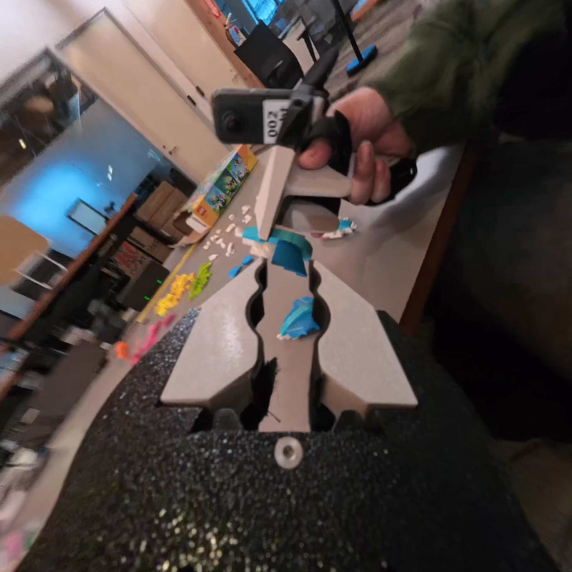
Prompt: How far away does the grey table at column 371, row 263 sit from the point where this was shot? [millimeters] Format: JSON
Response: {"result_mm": 219}

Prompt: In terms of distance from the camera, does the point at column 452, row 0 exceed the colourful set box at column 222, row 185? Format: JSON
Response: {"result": false}

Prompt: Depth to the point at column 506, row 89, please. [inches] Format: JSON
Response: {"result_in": 6.8}

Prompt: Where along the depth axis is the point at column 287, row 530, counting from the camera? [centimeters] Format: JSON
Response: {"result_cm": 4.0}

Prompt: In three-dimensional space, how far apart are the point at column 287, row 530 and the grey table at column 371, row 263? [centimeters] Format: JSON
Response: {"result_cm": 20.4}

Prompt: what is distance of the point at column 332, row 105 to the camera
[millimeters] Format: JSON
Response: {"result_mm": 204}

